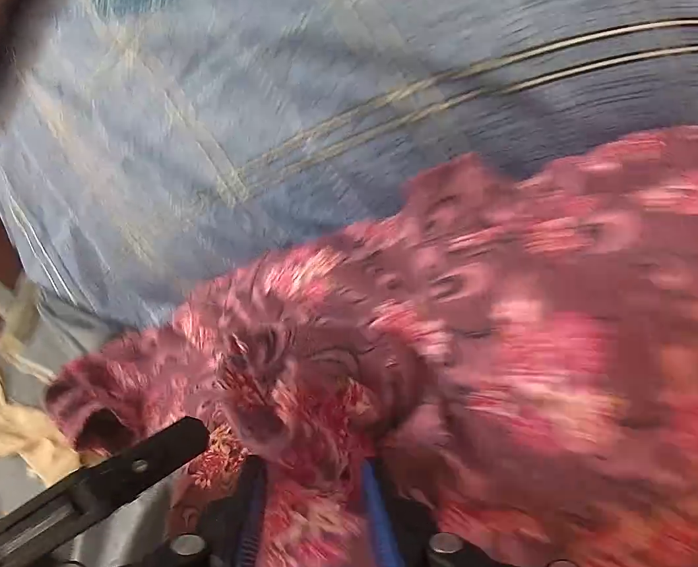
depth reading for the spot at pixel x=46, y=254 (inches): 15.3
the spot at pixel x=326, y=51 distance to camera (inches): 8.0
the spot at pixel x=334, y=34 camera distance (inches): 7.7
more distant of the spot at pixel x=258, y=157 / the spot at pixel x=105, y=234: spot at pixel x=105, y=234
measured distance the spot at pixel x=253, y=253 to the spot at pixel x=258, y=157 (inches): 3.0
